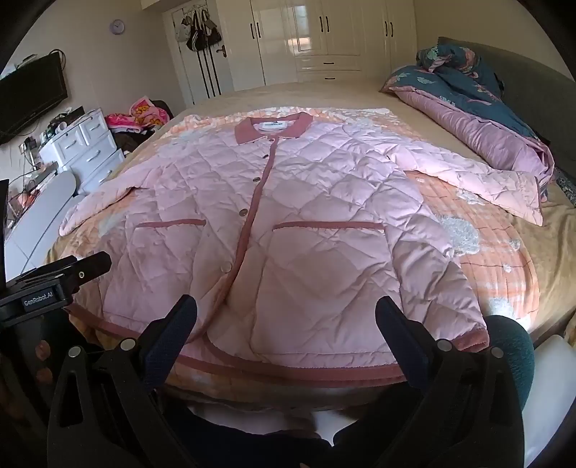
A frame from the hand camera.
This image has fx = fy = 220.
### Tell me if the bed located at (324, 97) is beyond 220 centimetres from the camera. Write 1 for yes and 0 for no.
0

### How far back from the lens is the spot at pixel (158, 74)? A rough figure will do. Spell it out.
two hundred two centimetres

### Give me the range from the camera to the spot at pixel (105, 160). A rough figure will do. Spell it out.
one hundred nineteen centimetres

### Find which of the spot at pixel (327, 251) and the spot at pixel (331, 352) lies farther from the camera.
the spot at pixel (327, 251)

